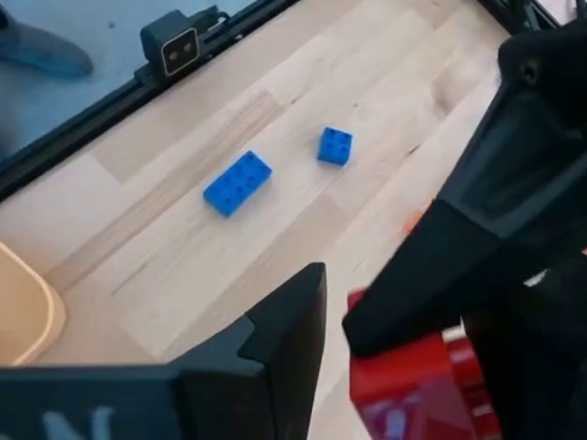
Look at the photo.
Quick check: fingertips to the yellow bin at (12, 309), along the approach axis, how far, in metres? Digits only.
0.177
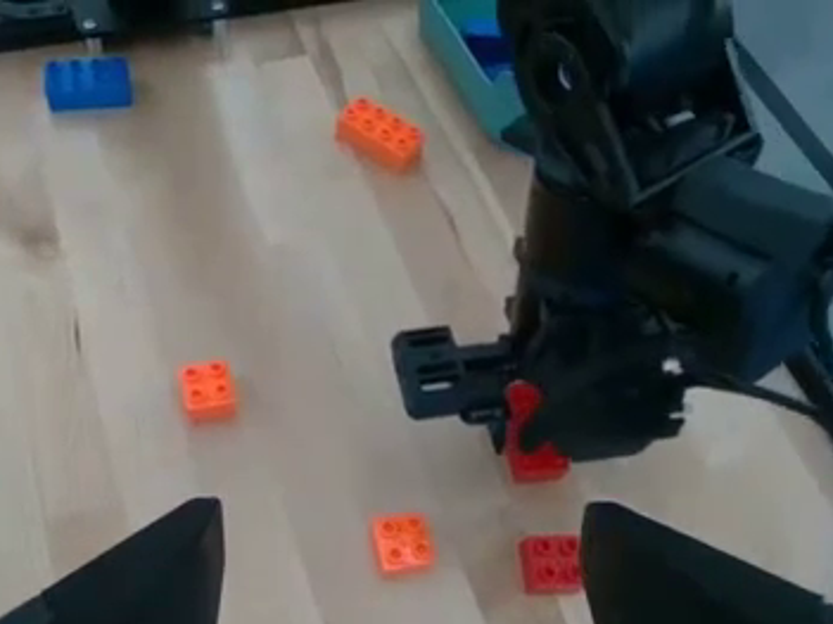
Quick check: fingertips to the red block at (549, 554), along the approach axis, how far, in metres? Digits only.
0.309
